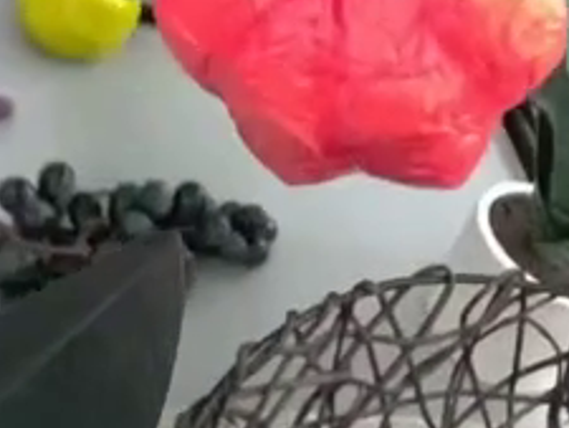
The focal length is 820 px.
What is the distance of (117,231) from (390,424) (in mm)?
152

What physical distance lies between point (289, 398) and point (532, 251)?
0.182 m

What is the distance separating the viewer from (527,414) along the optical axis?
37.4cm

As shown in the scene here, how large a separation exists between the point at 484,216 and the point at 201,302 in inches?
6.01

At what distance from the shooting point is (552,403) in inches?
14.50

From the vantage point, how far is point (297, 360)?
0.314 m

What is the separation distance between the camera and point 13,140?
0.474 meters

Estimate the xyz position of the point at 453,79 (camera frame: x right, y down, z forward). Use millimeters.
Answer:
(27, -21, 127)

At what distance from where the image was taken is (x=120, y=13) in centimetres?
52.2

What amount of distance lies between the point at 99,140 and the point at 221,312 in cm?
13.6

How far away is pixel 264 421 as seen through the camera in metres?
0.305

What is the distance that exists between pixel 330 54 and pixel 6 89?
41.1 cm

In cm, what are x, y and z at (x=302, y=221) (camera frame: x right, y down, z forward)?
(1.2, 0.4, 49.7)

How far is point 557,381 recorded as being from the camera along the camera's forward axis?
0.367 meters

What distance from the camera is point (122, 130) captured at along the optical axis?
50.7 cm

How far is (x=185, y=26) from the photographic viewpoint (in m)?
0.136

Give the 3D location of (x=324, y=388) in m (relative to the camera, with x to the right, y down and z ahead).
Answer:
(0.017, 0.067, 0.328)

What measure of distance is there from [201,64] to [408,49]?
35 mm
